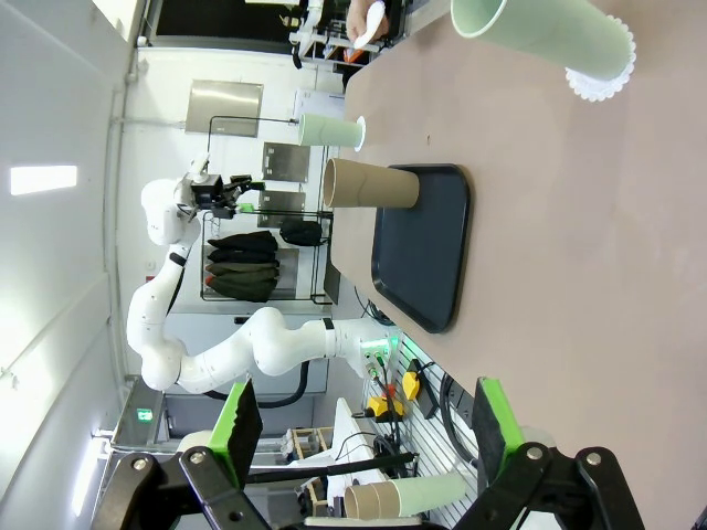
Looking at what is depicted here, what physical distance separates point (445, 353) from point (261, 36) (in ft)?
14.77

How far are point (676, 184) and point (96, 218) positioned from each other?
4.25m

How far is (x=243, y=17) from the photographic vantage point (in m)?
3.74

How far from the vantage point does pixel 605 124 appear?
0.31 metres

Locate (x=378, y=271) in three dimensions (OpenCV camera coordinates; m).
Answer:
(0.049, -0.017, 0.866)

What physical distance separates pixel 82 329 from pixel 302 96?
3173 mm

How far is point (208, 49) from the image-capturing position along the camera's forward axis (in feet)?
12.12

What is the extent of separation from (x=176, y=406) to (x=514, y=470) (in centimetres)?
534.6

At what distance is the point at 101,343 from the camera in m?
3.59

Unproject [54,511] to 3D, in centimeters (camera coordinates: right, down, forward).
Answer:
(-221.5, 171.3, 195.8)

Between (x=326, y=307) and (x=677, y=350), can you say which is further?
(x=326, y=307)

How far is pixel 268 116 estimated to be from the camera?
407.7 cm

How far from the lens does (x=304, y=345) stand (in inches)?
41.66

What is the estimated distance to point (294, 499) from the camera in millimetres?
3268

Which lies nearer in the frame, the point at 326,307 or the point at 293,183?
the point at 293,183

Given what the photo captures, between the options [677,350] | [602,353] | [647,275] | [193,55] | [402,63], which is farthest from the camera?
[193,55]

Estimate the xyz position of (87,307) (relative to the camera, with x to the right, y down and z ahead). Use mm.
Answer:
(-2492, 265, 3141)

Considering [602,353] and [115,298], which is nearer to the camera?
[602,353]

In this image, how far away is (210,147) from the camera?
3.99 metres

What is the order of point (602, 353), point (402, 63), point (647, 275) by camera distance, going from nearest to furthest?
point (647, 275) → point (602, 353) → point (402, 63)

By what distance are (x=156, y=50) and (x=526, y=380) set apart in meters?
4.72

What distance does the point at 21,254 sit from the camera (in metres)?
1.96

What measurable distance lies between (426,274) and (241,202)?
3.89 meters
